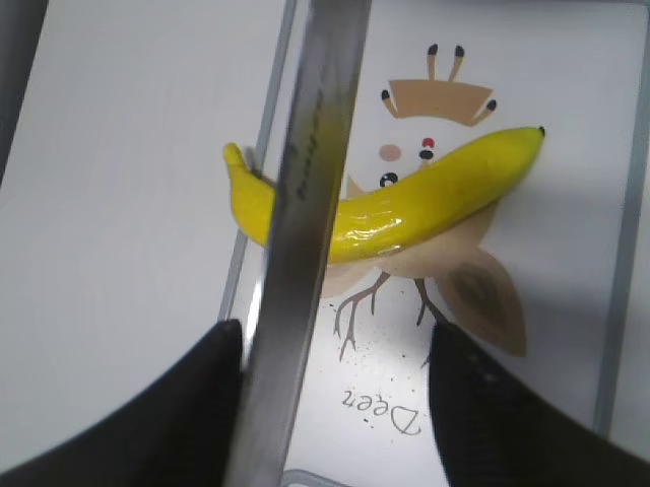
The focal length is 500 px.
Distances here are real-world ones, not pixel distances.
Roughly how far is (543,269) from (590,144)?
7.2 centimetres

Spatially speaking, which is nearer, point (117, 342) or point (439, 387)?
point (439, 387)

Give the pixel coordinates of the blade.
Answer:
[305,203]

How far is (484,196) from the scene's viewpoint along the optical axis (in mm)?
255

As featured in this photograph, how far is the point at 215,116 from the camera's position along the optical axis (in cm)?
33.6

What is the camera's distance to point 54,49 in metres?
0.380

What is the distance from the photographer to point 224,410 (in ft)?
0.330

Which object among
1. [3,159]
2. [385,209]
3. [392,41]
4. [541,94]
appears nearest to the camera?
[385,209]

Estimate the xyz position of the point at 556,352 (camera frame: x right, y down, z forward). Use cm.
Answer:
(11.8, 6.5, 26.1)

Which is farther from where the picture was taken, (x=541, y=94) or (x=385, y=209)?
(x=541, y=94)

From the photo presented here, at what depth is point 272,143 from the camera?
31.6cm

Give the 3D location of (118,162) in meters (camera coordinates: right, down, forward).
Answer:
(-0.148, -0.046, 0.353)

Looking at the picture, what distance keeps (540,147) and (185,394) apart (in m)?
0.248

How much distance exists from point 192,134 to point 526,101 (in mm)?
212

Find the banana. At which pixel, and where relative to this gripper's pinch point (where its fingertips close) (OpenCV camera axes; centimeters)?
(427, 194), offset (4.9, -5.0, 13.5)

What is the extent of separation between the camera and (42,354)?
35.1cm

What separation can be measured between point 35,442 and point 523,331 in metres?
0.327

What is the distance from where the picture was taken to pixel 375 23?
31.2cm

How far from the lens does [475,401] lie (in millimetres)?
90
